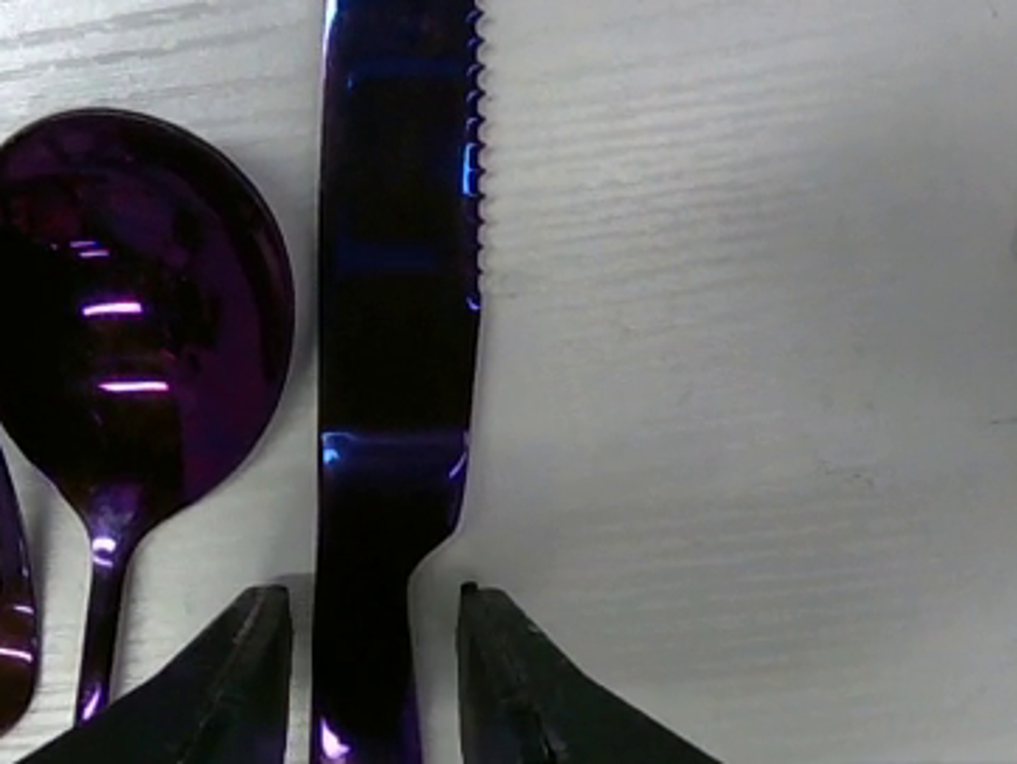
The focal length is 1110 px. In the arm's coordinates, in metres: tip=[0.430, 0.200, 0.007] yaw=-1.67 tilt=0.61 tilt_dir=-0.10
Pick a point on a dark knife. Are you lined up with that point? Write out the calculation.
Dark knife: pixel (400, 18)
Spot straight below the gripper: (370, 610)
Error right in the picture ≈ 0.005 m
Error up in the picture ≈ 0.074 m
Picture right, in the arm's axes = (cos(yaw), sin(yaw)) = (cos(-1.67), sin(-1.67)) = (-0.099, -0.995)
Picture up, in the arm's axes = (-sin(yaw), cos(yaw)) = (0.995, -0.099)
Move = error right · picture right + error up · picture up = 0.005 · (-0.099, -0.995) + 0.074 · (0.995, -0.099) = (0.073, -0.012) m
Target = tip + move = (0.430, 0.200) + (0.073, -0.012) = (0.503, 0.188) m
Distance to move = √(0.073² + (-0.012)²) = 0.074 m
Lined up (within 0.02 m)? 0.074 ≥ 0.02, so no
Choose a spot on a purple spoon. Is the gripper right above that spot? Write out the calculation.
Purple spoon: pixel (127, 276)
Spot straight below the gripper: (370, 610)
Error right in the picture ≈ -0.025 m
Error up in the picture ≈ 0.047 m
Picture right, in the arm's axes = (cos(yaw), sin(yaw)) = (cos(-1.67), sin(-1.67)) = (-0.099, -0.995)
Picture up, in the arm's axes = (-sin(yaw), cos(yaw)) = (0.995, -0.099)
Move = error right · picture right + error up · picture up = -0.025 · (-0.099, -0.995) + 0.047 · (0.995, -0.099) = (0.049, 0.020) m
Target = tip + move = (0.430, 0.200) + (0.049, 0.020) = (0.479, 0.220) m
Distance to move = √(0.049² + 0.020²) = 0.053 m
Lined up (within 0.02 m)? 0.053 ≥ 0.02, so no
